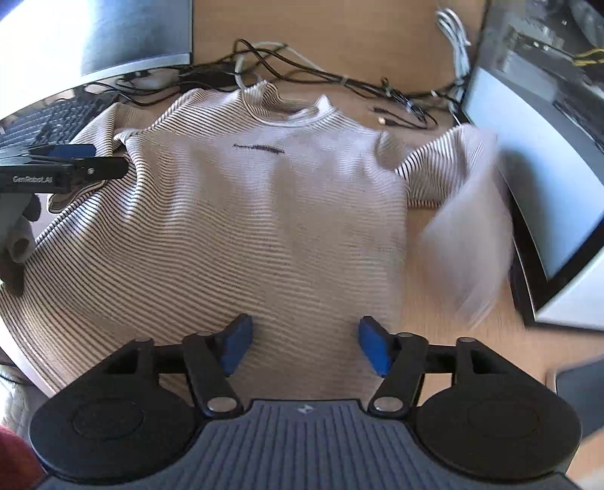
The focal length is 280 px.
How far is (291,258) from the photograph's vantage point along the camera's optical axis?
17.0cm

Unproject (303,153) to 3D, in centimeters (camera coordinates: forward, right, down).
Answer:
(24.9, -0.4, -9.9)

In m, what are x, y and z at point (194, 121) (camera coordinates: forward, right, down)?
(0.259, -0.121, -0.149)

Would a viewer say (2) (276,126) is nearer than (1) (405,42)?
Yes

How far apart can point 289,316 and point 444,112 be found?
1.434ft

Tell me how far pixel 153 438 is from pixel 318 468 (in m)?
0.034

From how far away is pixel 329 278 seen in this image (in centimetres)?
16.6

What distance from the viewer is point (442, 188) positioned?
0.762 ft

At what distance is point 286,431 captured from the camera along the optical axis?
5.0cm

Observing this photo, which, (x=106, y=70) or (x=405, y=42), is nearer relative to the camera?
(x=106, y=70)

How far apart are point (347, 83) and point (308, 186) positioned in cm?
31.2

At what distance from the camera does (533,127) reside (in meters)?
0.190

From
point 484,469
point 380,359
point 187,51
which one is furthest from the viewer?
point 187,51

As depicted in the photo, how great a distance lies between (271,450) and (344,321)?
0.106 m

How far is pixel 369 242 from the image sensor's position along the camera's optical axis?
0.609 feet

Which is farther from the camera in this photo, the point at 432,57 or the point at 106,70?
the point at 432,57

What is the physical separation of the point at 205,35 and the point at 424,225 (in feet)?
1.605

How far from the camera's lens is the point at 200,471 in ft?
0.123

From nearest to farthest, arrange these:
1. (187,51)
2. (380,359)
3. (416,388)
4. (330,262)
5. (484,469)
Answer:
(484,469), (416,388), (380,359), (330,262), (187,51)

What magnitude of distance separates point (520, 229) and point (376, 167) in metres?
0.148

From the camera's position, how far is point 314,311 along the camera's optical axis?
0.151 metres

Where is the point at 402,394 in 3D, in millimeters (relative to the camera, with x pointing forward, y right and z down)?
(60, 23, 33)

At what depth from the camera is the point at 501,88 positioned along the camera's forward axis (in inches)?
9.46
